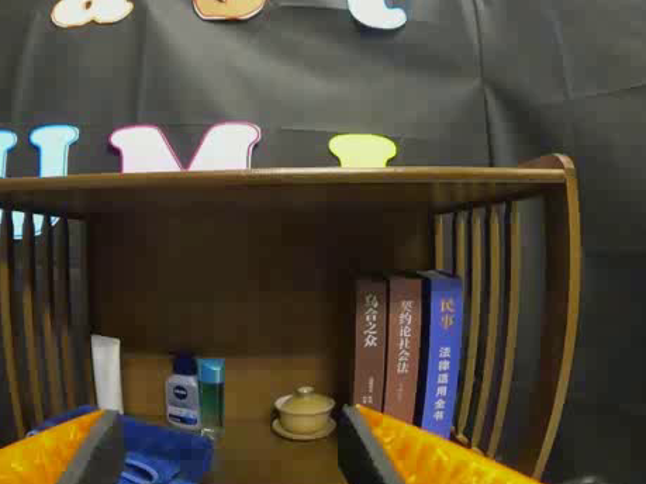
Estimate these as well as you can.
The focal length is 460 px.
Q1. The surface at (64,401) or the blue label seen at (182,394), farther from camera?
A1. the blue label seen at (182,394)

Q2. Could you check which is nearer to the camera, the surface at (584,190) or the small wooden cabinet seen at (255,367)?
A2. the small wooden cabinet seen at (255,367)

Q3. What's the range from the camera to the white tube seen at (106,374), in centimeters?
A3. 57 centimeters

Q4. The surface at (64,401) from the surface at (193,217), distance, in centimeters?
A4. 36 centimeters

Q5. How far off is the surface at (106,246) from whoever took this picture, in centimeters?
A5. 66 centimeters

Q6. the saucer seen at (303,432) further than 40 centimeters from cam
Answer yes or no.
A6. yes

